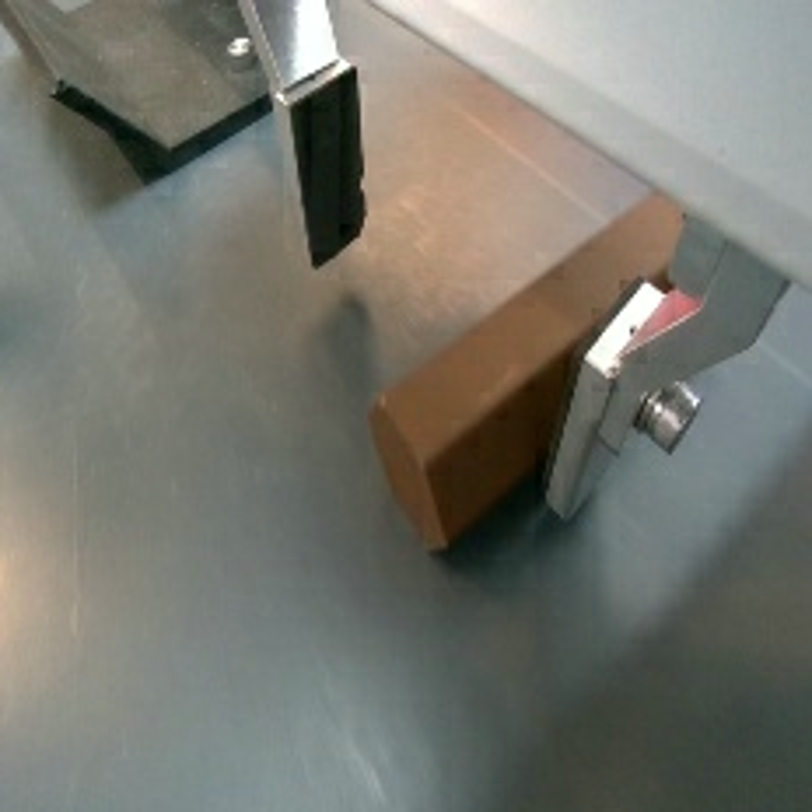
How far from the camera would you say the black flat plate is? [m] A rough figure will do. 0.23 m
